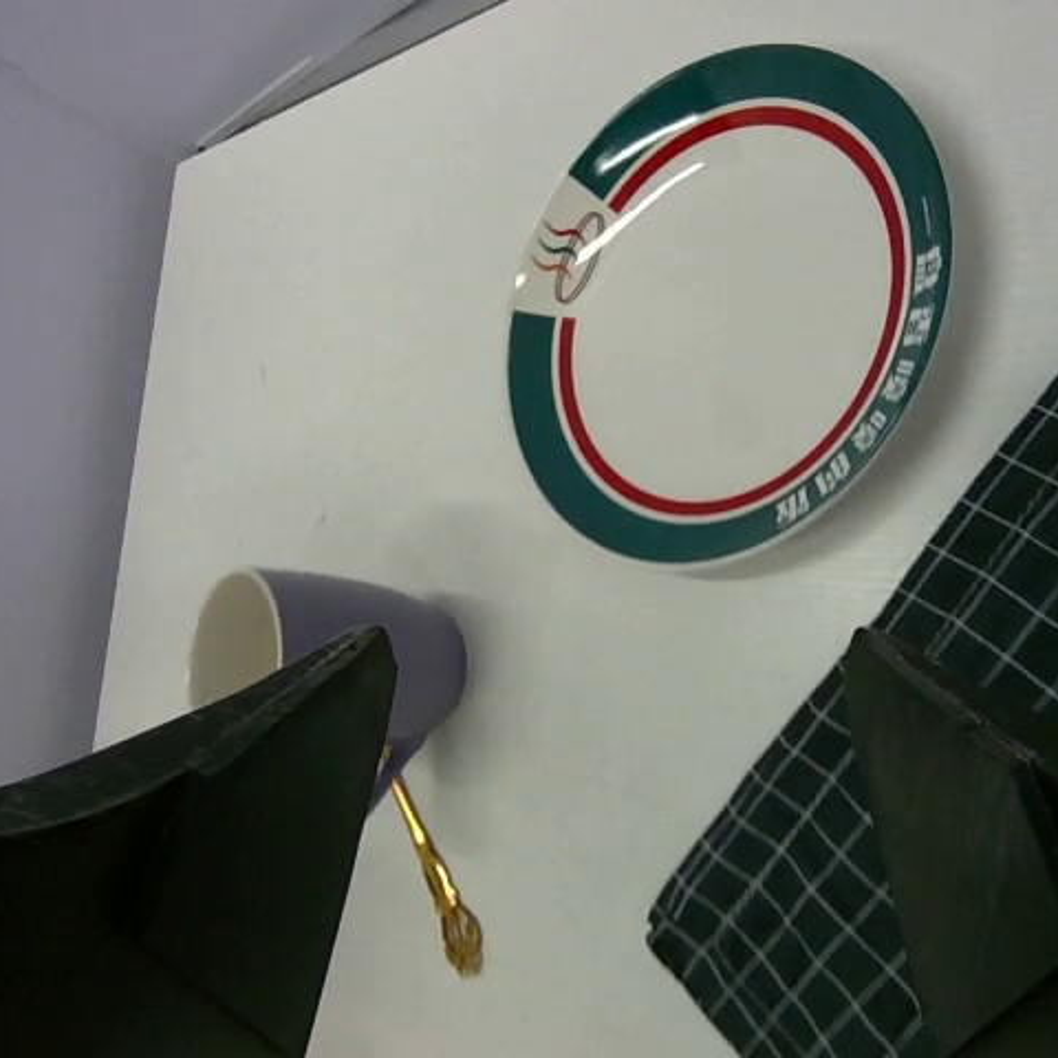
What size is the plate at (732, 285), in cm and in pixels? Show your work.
True size ≈ 19.4 cm
Opposite edges: (594, 541), (861, 67)
Size in pixels = √((861 - 594)² + (541 - 67)²) = 544 px
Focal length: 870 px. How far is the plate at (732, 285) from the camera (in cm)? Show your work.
Depth = focal length × true size / size in pixels = 870 × 19.4 / 544 = 31.0 cm
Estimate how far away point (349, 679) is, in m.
0.125
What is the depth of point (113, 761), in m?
0.088
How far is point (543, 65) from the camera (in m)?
0.433
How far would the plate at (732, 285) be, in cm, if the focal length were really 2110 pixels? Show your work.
Depth = focal length × true size / size in pixels = 2110 × 19.4 / 544 = 75.2 cm
